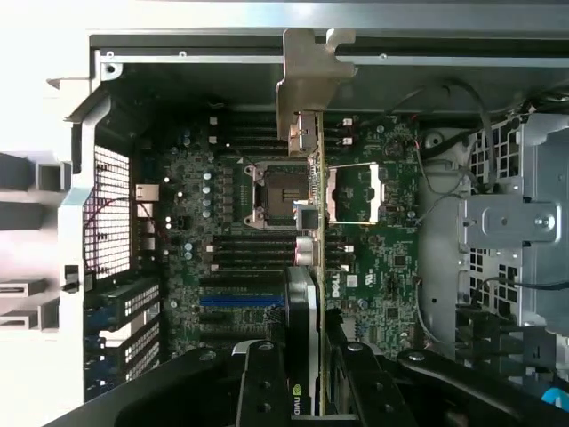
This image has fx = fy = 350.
Input: Between the gpu located at (304, 302) and the motherboard located at (390, 257), which is nearer the lens?
Output: the gpu
Input: Which of pixel (189, 162) and pixel (130, 345) is at the front, depth-wise?
Output: pixel (130, 345)
Input: Of pixel (418, 44) and pixel (137, 294), which sits deeper in the scene?
Output: pixel (137, 294)
Input: how far past pixel (366, 383) is pixel (562, 362), depth-wise
(Unit: cm)
Output: approx. 22.6 centimeters
